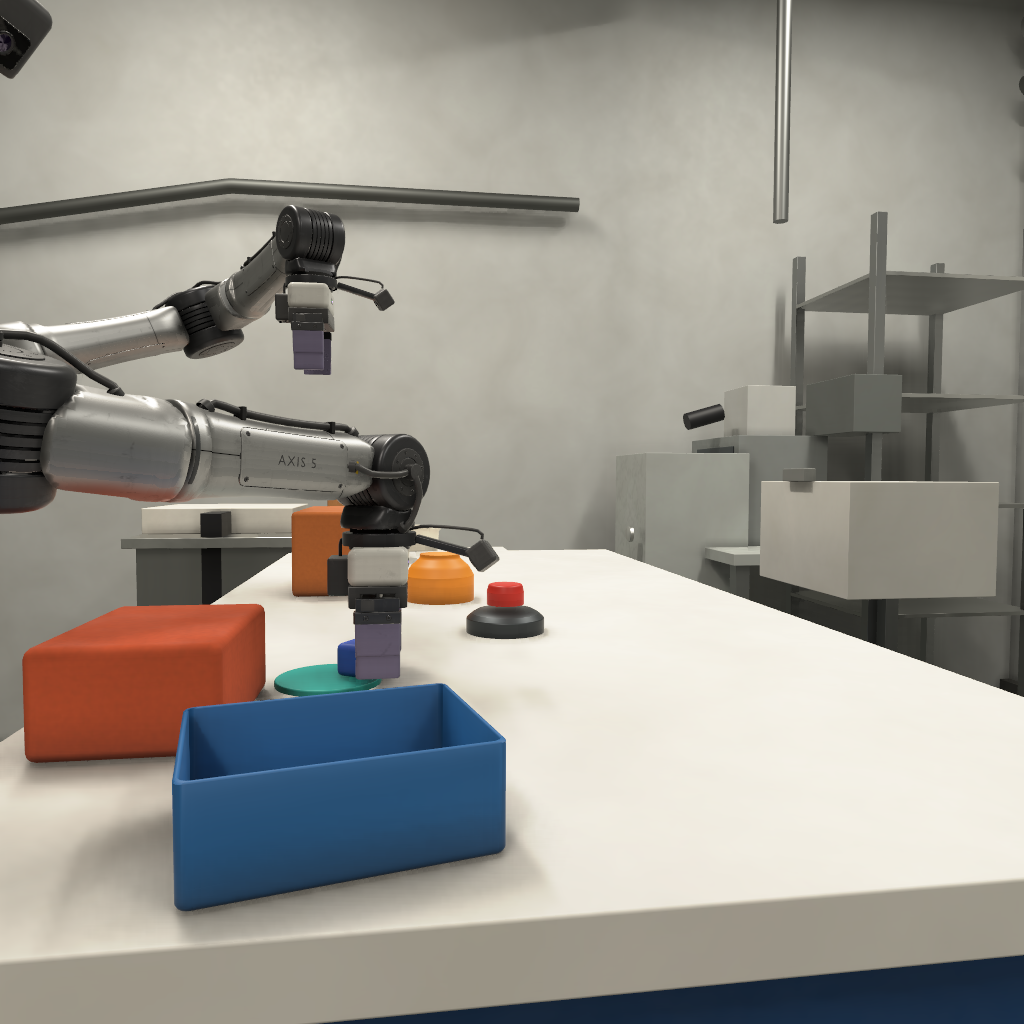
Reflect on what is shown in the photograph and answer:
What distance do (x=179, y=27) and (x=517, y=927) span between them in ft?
11.89

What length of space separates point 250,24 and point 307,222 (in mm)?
2666

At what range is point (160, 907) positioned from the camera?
34.5 centimetres

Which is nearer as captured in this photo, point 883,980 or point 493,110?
point 883,980

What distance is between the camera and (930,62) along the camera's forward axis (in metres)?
3.44

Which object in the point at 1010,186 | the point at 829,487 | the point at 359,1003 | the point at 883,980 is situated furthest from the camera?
the point at 1010,186

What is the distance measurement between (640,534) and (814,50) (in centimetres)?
236.0

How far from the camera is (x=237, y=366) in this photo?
3074 millimetres

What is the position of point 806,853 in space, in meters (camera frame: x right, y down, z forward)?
(0.154, 0.179, 0.396)

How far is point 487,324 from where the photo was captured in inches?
126.35

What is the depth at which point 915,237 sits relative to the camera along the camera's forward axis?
3.47m

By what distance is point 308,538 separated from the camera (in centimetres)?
123.3

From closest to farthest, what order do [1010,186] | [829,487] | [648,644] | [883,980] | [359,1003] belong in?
[359,1003]
[883,980]
[648,644]
[829,487]
[1010,186]

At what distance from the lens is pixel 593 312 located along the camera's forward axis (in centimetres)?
327.2

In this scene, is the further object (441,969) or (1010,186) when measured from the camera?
(1010,186)

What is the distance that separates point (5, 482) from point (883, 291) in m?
2.87

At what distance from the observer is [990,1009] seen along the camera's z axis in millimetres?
453

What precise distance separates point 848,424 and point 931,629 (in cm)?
130.1

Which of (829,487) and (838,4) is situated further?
(838,4)

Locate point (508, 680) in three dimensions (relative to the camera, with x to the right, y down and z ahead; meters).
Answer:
(-0.003, 0.163, 0.733)

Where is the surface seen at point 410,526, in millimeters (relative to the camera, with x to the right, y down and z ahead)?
(-94, 13, 703)

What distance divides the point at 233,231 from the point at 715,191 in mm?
2054

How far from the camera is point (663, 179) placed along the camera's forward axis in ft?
10.79
